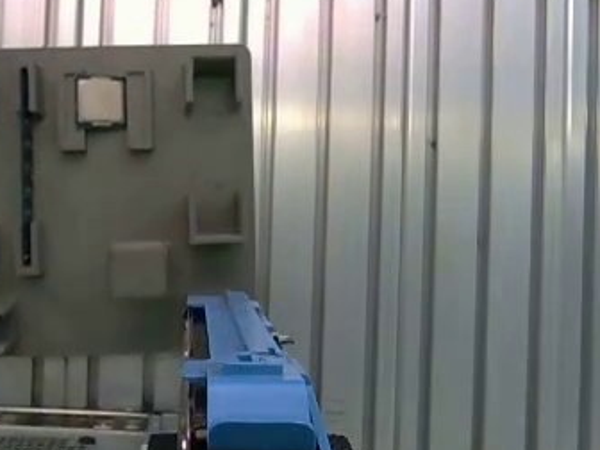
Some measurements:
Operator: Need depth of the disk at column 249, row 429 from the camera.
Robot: About 123 mm.
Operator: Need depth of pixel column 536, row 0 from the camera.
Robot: About 550 mm.
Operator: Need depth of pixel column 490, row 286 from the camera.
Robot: About 544 mm.
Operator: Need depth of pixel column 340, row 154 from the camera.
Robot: About 525 mm.
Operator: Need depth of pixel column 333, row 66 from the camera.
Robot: About 523 mm.
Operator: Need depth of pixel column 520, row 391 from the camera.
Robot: About 549 mm.
